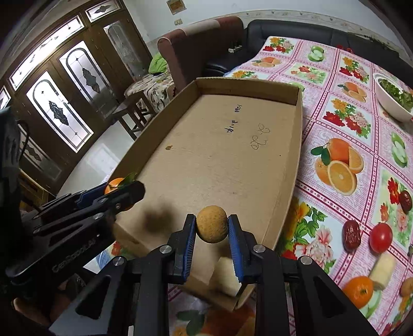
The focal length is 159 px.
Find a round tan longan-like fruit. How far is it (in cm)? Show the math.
Location: (212, 223)
Edges: (212, 205), (212, 244)
Apparent size = 244 - 205 = 39 px
Actual size: about 3.0 cm
Distance = focal length * actual size / apparent size = 159 * 3.0 / 39 = 12.2 cm
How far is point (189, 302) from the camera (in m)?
0.120
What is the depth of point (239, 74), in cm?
32.8
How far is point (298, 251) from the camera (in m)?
0.124
